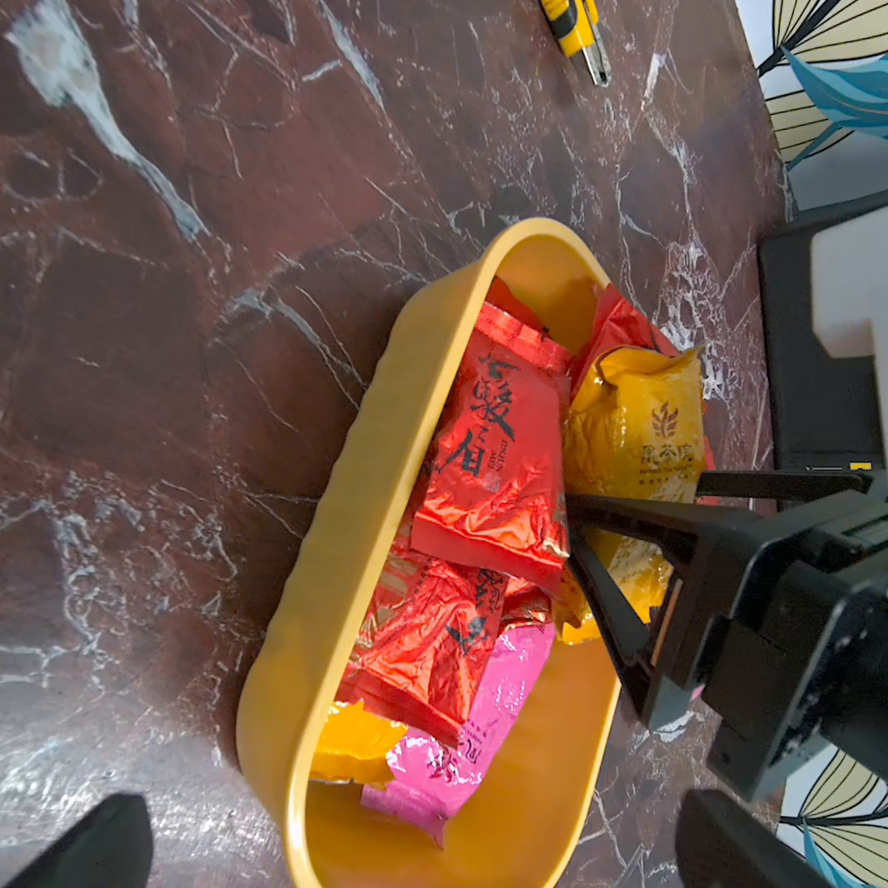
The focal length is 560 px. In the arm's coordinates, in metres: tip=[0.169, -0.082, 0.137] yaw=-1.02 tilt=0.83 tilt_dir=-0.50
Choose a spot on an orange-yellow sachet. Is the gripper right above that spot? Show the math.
Orange-yellow sachet: pixel (637, 433)
Spot straight below the gripper: (149, 632)
Offset right in the picture ≈ 0.137 m
Offset up in the picture ≈ 0.061 m
Picture right, in the arm's axes = (cos(yaw), sin(yaw)) = (cos(-1.02), sin(-1.02)) = (0.523, -0.852)
Picture up, in the arm's axes = (-sin(yaw), cos(yaw)) = (0.852, 0.523)
Move = offset right × picture right + offset up × picture up = 0.137 × (0.523, -0.852) + 0.061 × (0.852, 0.523) = (0.124, -0.085) m
Target = tip + move = (0.169, -0.082) + (0.124, -0.085) = (0.293, -0.167) m
Distance to move = √(0.124² + (-0.085)²) = 0.150 m
Lined up (within 0.02 m)? 0.150 ≥ 0.02, so no
